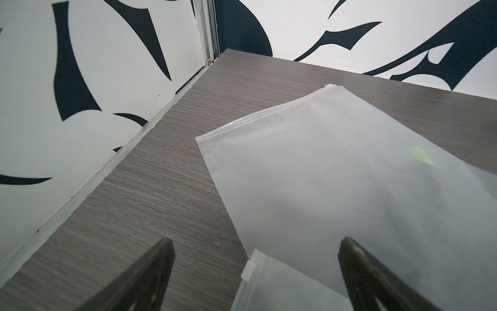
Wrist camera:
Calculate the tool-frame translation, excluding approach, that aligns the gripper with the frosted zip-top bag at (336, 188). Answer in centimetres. right 8.8; down 2.9
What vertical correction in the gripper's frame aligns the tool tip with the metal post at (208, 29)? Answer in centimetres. up 13.8
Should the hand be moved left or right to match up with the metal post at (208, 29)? left
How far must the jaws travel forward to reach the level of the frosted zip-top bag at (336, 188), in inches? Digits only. 3.3
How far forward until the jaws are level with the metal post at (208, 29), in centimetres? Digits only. 40.4
